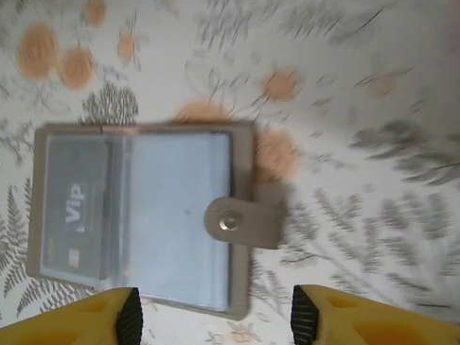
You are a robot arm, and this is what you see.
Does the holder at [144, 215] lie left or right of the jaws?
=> It's left for the holder at [144, 215].
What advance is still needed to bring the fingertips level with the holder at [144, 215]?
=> The holder at [144, 215]: 0.114 m.
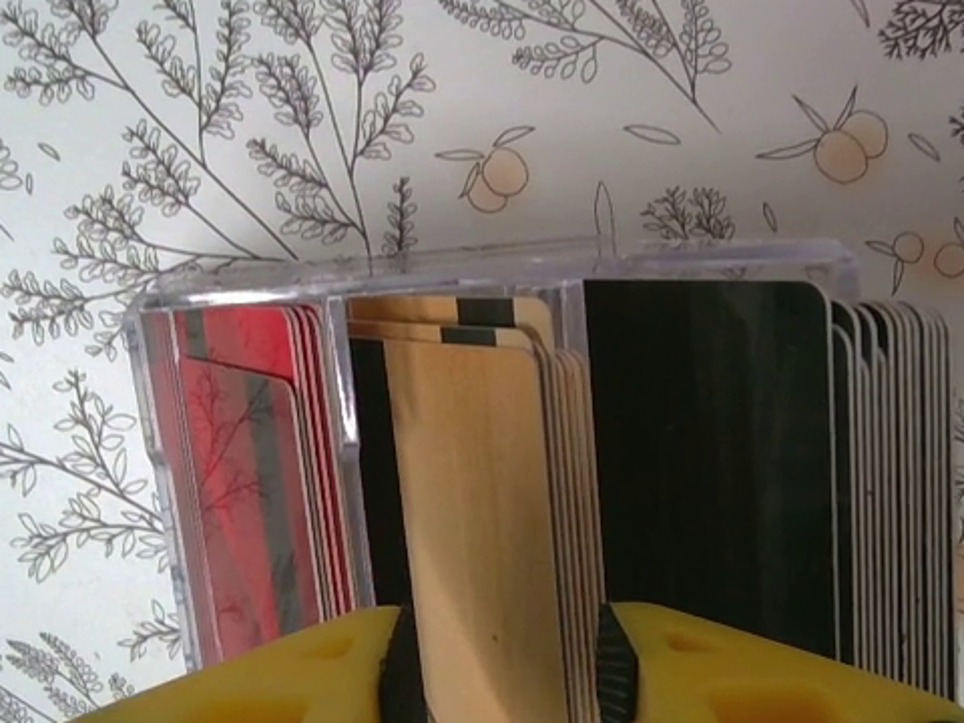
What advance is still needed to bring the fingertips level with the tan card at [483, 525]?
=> The tan card at [483, 525]: 0.019 m.
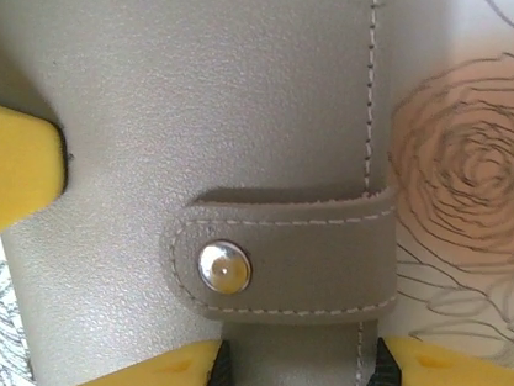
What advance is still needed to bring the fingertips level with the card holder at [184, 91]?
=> The card holder at [184, 91]: 0.009 m.
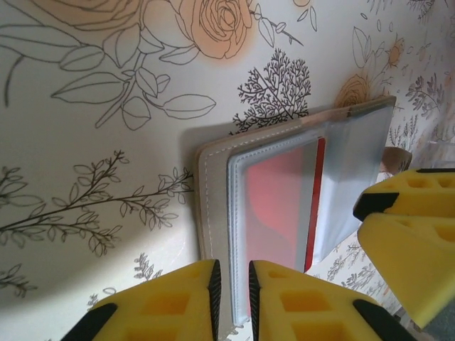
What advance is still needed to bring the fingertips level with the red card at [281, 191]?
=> The red card at [281, 191]: 0.040 m.
